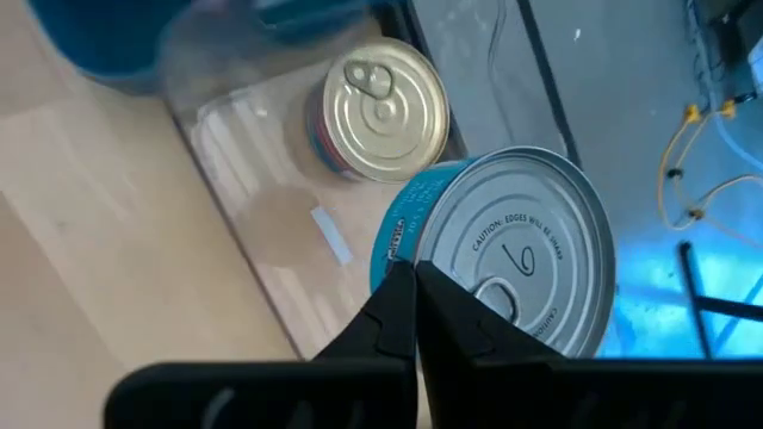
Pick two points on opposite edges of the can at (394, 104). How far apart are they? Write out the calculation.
Actual size ≈ 9.1 cm
Opposite edges: (318, 154), (437, 77)
Apparent size = √((437 − 318)² + (154 − 77)²) = 142 px
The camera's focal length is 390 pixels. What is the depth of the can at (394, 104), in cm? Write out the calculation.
Distance from the camera = focal length × actual size ÷ apparent size = 390 × 9.1 ÷ 142 = 25.0 cm
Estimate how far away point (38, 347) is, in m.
0.19
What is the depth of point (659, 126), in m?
2.06
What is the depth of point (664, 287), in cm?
215.2
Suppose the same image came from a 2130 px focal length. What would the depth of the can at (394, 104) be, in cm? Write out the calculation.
Distance from the camera = focal length × actual size ÷ apparent size = 2130 × 9.1 ÷ 142 = 136.5 cm
